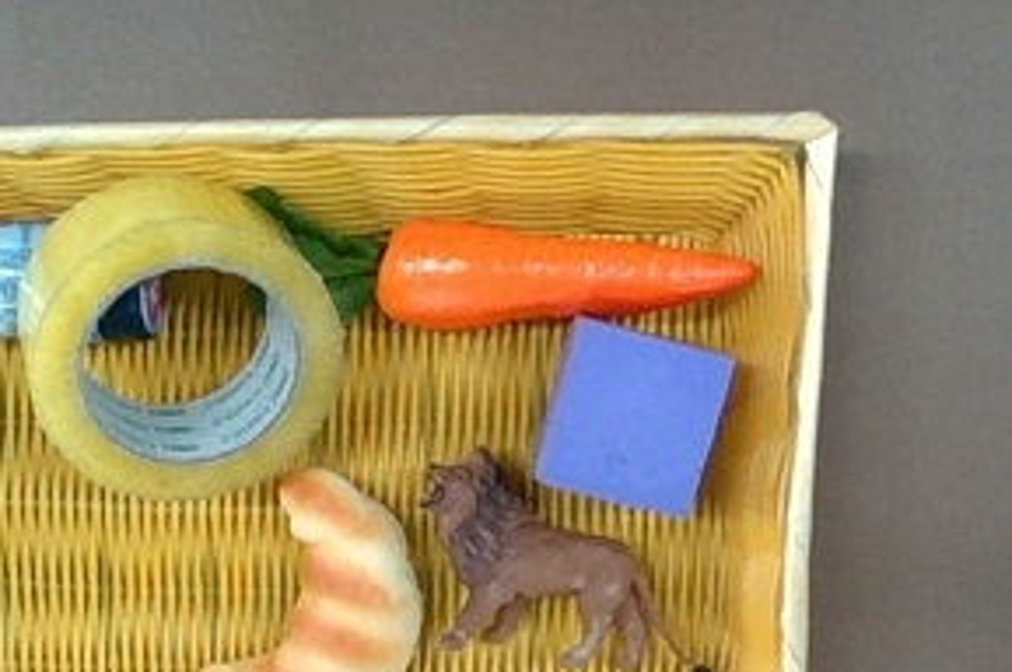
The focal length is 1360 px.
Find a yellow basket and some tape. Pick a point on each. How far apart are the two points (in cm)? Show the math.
Yellow basket: pixel (302, 141), depth ≈ 48.7 cm
Tape: pixel (68, 351), depth ≈ 46.5 cm
Offset across the image ≈ 10.9 cm
Depth offset = 48.7 - 46.5 = 2.2 cm
Total distance = sqrt(offset across the image^2 + depth offset^2) = sqrt(10.9^2 + 2.2^2) = 11.1 cm
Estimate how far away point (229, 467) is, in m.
0.513
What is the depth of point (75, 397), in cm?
47.3
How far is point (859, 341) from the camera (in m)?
0.556
